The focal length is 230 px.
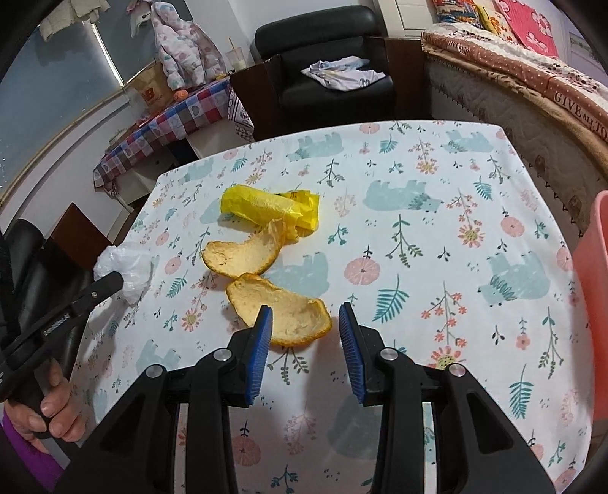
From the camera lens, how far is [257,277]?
0.144 meters

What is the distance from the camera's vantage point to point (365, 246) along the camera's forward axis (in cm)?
16.0

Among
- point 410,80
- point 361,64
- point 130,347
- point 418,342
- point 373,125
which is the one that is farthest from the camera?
point 361,64

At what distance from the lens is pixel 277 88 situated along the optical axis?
0.917m

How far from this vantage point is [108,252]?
16.7cm

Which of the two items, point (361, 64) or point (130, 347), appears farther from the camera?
point (361, 64)

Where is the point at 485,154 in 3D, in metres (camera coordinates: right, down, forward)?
(0.187, -0.100, 0.175)

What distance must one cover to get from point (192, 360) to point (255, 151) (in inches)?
9.76

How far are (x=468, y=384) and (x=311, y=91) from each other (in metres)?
1.133

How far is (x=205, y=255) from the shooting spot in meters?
0.156

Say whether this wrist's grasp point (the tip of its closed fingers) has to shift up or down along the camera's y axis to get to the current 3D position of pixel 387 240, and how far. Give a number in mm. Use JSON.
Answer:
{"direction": "up", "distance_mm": 44}

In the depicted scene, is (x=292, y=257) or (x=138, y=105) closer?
(x=292, y=257)

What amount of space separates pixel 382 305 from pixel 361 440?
0.263 ft

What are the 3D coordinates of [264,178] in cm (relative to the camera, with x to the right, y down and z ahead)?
(-4.5, -8.0, 24.6)

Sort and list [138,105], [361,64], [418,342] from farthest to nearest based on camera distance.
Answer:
[138,105]
[361,64]
[418,342]

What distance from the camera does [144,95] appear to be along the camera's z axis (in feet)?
3.363

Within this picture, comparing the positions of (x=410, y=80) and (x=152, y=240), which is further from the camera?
(x=410, y=80)

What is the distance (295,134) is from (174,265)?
0.208 m

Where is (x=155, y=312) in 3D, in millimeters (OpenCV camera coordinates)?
(-139, 58, 180)

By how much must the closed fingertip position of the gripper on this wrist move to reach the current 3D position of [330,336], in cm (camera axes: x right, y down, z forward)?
(1.4, 1.4, 0.0)

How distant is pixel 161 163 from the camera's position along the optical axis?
59.27 inches

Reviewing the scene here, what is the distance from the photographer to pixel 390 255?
15.0cm

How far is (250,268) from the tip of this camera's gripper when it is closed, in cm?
6.2

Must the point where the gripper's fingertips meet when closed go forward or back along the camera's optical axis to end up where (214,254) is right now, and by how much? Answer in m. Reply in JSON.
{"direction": "forward", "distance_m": 0.035}

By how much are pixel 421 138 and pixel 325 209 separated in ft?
0.462

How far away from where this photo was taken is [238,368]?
0.074 metres

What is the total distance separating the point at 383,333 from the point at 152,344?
185mm
